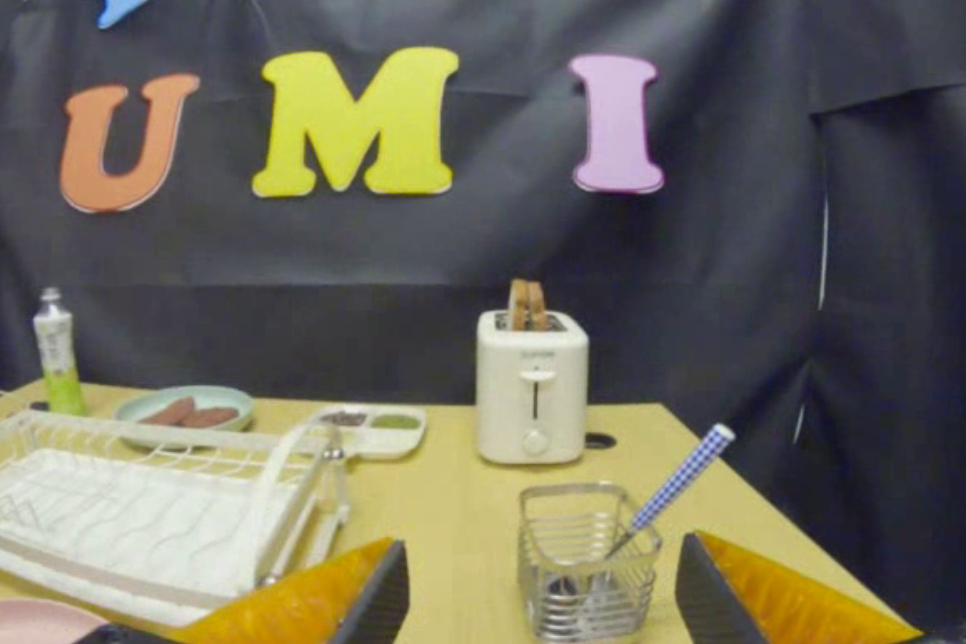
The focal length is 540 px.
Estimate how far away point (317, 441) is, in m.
0.437
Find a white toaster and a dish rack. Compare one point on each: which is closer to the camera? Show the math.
White toaster: at (536, 359), depth ≈ 56.8 cm
Dish rack: at (150, 518), depth ≈ 34.5 cm
Compare the depths: 34.5 < 56.8
Answer: dish rack
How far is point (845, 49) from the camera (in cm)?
77.0
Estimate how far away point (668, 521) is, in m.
0.452
